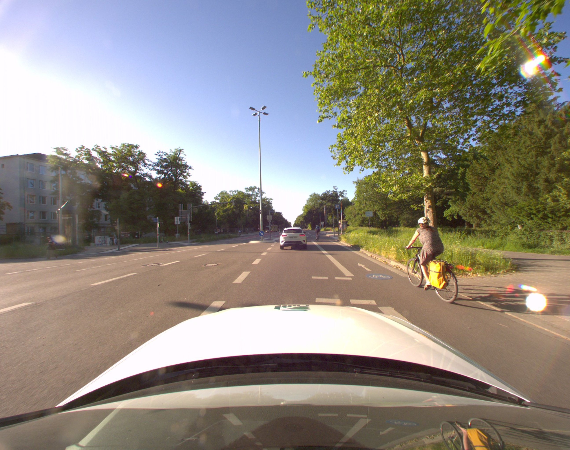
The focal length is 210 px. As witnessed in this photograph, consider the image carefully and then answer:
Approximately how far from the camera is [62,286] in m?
5.87

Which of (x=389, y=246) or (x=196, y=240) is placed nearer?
(x=389, y=246)

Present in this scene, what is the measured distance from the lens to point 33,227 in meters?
43.9

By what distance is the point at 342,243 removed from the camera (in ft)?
56.8

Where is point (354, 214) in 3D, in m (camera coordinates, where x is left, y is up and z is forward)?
(-21.30, 2.99, 69.03)

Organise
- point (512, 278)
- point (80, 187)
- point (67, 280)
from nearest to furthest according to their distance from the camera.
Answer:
point (512, 278), point (67, 280), point (80, 187)

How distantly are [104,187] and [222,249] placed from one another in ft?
149

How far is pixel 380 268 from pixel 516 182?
26.2 metres

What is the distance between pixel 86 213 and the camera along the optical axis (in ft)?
134

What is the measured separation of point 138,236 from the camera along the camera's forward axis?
38.0m

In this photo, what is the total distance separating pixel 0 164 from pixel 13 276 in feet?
197

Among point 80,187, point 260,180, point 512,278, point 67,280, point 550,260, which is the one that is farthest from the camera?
point 80,187

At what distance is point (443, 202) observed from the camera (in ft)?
176

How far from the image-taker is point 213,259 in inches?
407

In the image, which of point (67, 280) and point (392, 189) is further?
point (392, 189)

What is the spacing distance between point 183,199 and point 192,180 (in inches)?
611

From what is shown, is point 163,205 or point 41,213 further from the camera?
point 41,213

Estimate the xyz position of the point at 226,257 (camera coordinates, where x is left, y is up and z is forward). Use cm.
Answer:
(318, -170, 1093)

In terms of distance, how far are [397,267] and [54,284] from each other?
35.3 feet

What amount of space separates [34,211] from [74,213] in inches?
1386

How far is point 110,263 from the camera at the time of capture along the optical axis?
10768 millimetres

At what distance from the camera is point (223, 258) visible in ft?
35.0

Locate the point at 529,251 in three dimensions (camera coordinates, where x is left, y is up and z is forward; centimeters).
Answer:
(-1135, -130, 1007)
